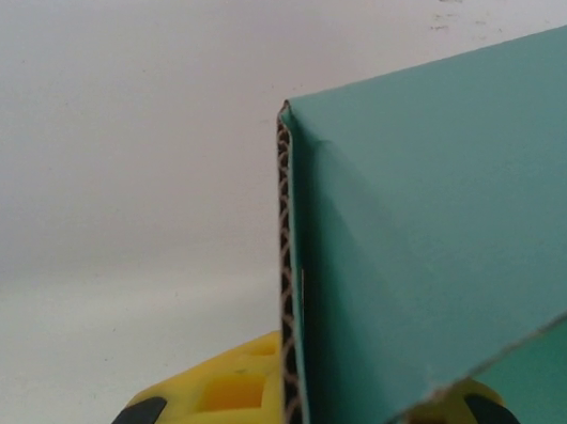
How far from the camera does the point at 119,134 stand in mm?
231

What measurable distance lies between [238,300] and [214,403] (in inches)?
5.99

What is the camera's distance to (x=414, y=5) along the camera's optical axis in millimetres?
303

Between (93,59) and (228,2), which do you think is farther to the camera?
(228,2)

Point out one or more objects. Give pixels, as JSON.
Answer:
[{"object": "box", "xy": [465, 249]}]

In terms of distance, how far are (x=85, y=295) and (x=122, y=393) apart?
0.161 ft

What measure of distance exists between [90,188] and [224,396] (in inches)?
7.01

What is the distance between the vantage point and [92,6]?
0.25 metres

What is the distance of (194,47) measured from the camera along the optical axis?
25.5cm

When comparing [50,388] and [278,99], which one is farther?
[278,99]

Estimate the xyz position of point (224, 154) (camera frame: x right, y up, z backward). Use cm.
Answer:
(-3.4, 3.3, -24.1)

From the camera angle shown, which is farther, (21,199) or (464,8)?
(464,8)

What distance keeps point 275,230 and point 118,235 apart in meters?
0.08

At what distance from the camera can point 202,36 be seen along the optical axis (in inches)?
10.15

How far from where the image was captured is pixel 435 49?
0.30 meters

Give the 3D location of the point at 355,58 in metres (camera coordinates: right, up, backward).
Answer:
(0.049, 0.104, -0.278)

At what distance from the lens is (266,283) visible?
226 millimetres

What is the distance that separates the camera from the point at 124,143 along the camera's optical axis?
9.05 inches
